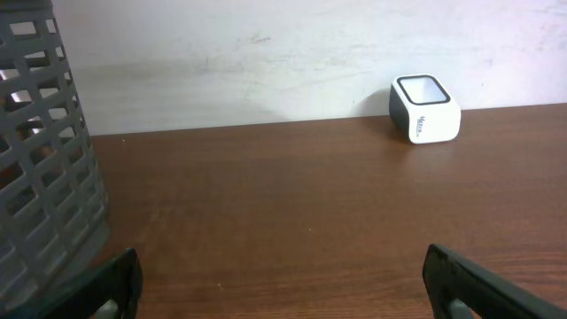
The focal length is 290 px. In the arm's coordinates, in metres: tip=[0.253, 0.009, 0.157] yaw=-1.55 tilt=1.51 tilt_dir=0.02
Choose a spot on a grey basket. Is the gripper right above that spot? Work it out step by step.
Grey basket: pixel (54, 199)
Where the gripper would land: below the picture
Error right in the picture ≈ -0.217 m
Error up in the picture ≈ 0.145 m
Picture right, in the arm's axes = (cos(yaw), sin(yaw)) = (cos(-1.55), sin(-1.55)) = (0.021, -1.000)
Picture up, in the arm's axes = (-sin(yaw), cos(yaw)) = (1.000, 0.021)
Move = error right × picture right + error up × picture up = -0.217 × (0.021, -1.000) + 0.145 × (1.000, 0.021) = (0.140, 0.220) m
Goal = tip + move = (0.253, 0.009) + (0.140, 0.220) = (0.393, 0.229) m
Length of the move = √(0.140² + 0.220²) = 0.261 m
Lined up (within 0.02 m)? 0.261 ≥ 0.02, so no
